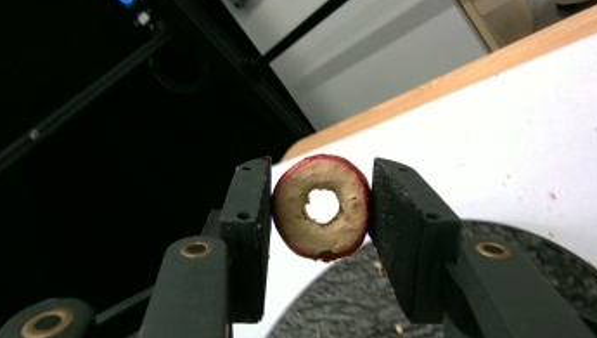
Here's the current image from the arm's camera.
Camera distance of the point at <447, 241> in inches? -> Somewhere near 2.9 in.
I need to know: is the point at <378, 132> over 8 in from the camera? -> yes
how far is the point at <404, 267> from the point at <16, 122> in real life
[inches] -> The distance is about 51.7 in.
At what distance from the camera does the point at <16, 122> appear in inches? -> 42.3 in or so.
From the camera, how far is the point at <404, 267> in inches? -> About 3.3 in from the camera.
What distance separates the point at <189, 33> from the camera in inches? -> Roughly 55.8 in.
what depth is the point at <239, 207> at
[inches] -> Close to 3.2 in.
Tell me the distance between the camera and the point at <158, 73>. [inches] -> The camera is 54.6 in from the point at <158, 73>.
